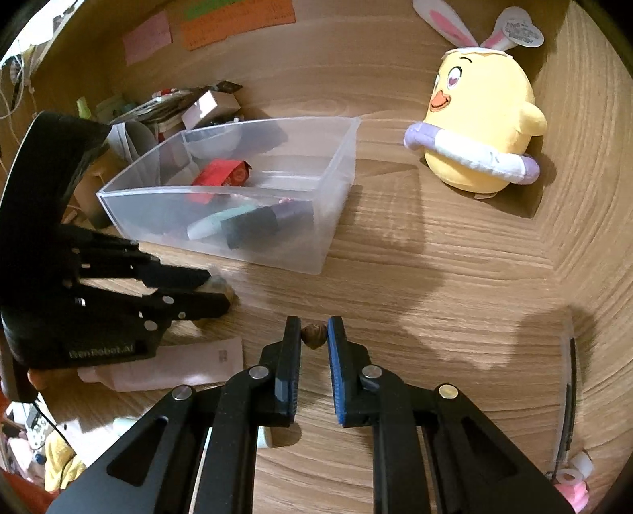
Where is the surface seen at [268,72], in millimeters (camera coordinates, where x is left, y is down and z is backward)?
(73, -293, -308)

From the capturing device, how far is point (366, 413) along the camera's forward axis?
0.063 meters

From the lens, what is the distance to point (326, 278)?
183mm

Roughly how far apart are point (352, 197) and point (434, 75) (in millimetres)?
234

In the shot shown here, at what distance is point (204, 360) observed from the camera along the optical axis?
0.464ft

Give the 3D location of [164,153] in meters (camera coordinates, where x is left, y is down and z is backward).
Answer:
(0.204, -0.142, -0.269)

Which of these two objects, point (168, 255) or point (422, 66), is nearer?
point (168, 255)

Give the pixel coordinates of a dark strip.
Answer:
[570,398]

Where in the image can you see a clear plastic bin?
(335,206)

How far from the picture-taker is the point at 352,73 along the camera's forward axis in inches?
11.24

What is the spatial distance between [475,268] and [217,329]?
0.669ft

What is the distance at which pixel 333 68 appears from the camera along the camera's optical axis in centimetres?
28.6

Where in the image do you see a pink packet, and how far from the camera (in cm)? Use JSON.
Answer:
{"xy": [167, 366], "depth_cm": 13.7}

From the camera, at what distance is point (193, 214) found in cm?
17.0

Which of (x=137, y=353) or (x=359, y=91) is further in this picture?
(x=359, y=91)

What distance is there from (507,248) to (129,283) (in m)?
0.371

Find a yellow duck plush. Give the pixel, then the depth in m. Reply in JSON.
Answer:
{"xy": [480, 129], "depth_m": 0.165}

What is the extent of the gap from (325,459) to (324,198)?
0.149m

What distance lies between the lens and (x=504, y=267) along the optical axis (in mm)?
169

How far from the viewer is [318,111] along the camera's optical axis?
344mm

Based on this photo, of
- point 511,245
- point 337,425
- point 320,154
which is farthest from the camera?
point 320,154
